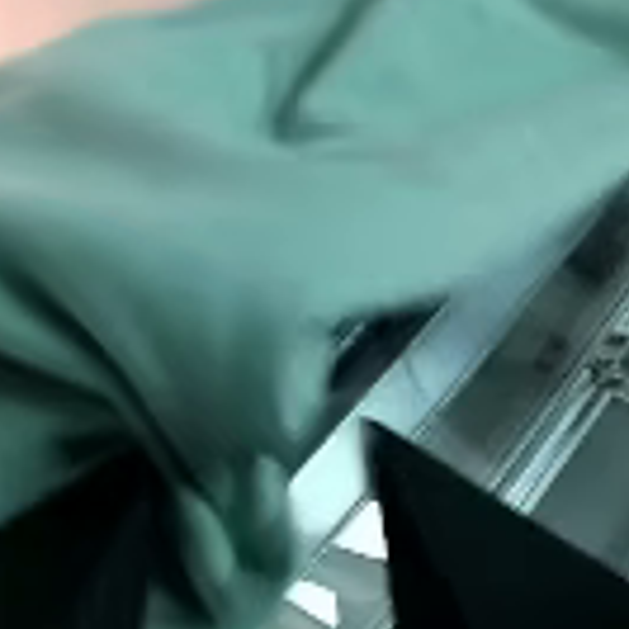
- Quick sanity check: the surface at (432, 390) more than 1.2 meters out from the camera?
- No
